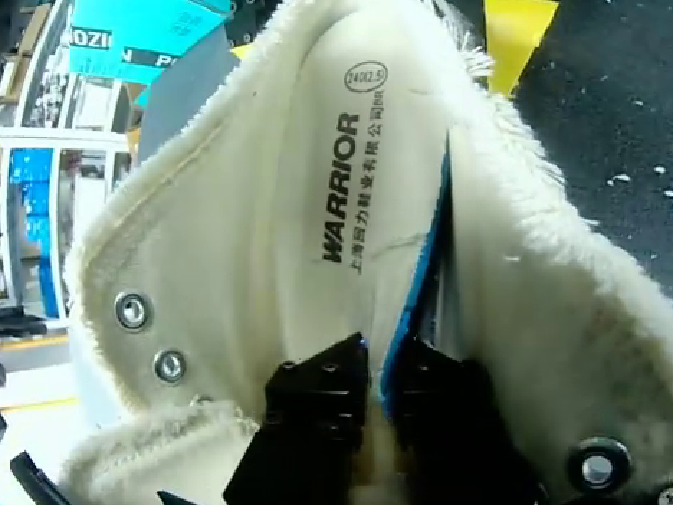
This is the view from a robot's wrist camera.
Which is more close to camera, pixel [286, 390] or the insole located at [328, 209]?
The nearer one is pixel [286, 390].

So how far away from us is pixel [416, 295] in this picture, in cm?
The camera is 8.9 centimetres from pixel [416, 295].

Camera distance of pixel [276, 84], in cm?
It's 9.3 centimetres away.

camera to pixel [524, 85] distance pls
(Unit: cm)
Depth: 7.4 centimetres.

